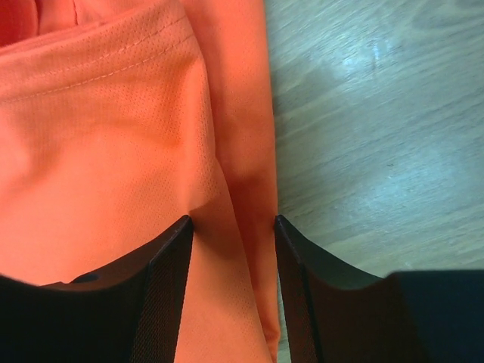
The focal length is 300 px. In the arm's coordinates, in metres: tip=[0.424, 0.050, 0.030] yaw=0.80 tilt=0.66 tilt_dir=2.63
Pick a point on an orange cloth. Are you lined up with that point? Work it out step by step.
Orange cloth: at (137, 125)
Where the gripper would land, going straight down: (233, 220)
Error right in the image ≈ -0.050 m
Error up in the image ≈ 0.048 m
Image right, in the arm's axes = (cos(yaw), sin(yaw)) = (cos(0.80), sin(0.80)) = (0.697, 0.717)
Image up, in the arm's axes = (-sin(yaw), cos(yaw)) = (-0.717, 0.697)
Move = error right · image right + error up · image up = -0.050 · (0.697, 0.717) + 0.048 · (-0.717, 0.697) = (-0.069, -0.002) m
Target = tip + move = (0.424, 0.050) + (-0.069, -0.002) = (0.355, 0.048) m
Length of the move = √((-0.069)² + (-0.002)²) = 0.069 m
Lined up (within 0.02 m)? 0.069 ≥ 0.02, so no
